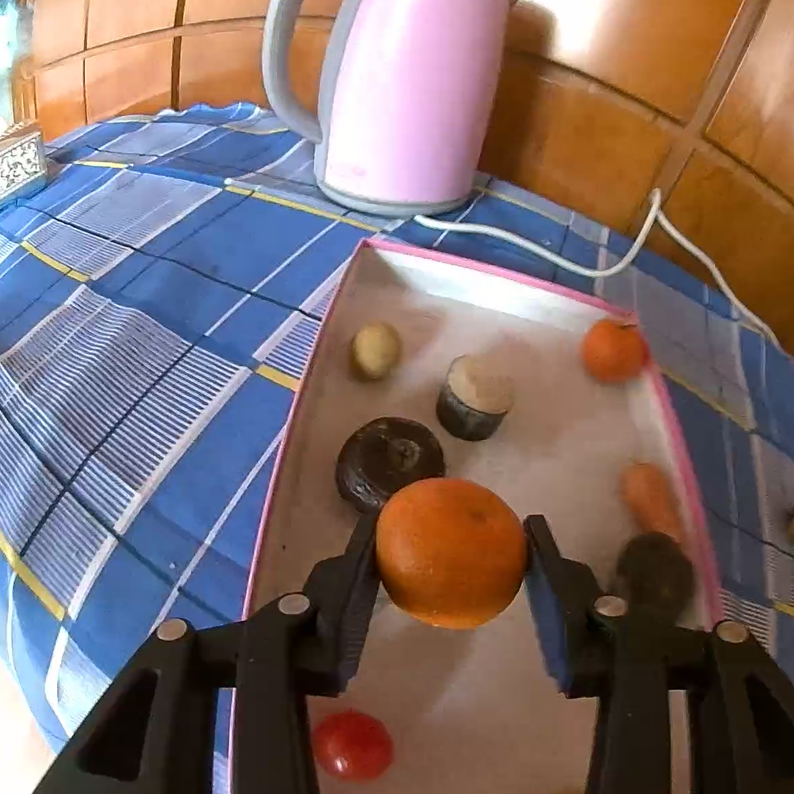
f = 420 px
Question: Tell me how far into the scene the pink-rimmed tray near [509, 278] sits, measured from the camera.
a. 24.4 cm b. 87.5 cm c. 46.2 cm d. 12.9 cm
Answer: a

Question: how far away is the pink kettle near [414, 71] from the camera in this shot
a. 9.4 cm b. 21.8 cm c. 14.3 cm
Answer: b

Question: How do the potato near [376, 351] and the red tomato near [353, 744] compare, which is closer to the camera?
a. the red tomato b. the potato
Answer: a

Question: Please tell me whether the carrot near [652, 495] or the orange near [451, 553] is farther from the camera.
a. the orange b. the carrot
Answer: b

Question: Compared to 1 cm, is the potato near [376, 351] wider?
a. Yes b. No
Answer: a

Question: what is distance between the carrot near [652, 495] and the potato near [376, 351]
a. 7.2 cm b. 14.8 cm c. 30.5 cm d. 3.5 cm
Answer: b

